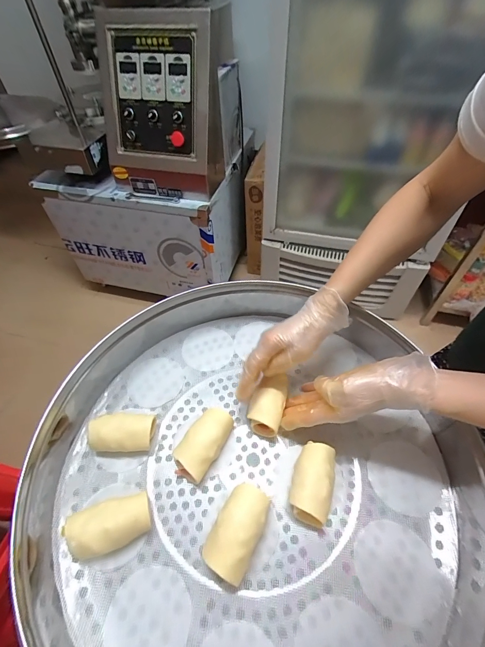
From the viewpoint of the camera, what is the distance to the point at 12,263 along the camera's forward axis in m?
1.58

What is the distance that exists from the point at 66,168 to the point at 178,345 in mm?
868

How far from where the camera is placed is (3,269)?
1544 mm

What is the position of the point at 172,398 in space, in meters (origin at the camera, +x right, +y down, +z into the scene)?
(-0.110, 0.116, 0.479)

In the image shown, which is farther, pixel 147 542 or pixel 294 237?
pixel 294 237

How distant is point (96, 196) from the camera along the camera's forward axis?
1.05 m

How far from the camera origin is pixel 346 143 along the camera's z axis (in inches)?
40.27

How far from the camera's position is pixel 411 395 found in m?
0.32

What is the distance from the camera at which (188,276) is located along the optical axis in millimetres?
1242

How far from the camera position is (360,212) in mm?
1164

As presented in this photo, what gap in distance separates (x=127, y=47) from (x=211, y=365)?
89.2cm

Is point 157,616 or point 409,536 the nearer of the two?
point 157,616

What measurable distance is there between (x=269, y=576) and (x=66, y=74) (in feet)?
4.81

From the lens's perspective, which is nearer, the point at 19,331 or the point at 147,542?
the point at 147,542

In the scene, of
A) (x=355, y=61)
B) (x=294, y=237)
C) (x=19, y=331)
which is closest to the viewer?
(x=355, y=61)

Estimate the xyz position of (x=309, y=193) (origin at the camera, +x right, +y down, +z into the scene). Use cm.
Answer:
(25.1, -48.4, 114.3)

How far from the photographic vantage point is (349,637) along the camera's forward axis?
31.3cm

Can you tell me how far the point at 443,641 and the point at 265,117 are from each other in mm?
1771

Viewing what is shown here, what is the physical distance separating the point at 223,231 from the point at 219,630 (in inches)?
43.03

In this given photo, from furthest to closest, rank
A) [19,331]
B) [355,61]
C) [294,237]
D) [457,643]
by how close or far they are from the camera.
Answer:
1. [19,331]
2. [294,237]
3. [355,61]
4. [457,643]

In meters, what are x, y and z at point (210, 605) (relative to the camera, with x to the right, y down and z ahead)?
(-0.034, 0.304, 0.331)

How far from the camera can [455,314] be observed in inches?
51.82

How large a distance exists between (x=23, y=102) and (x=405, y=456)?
5.766 ft
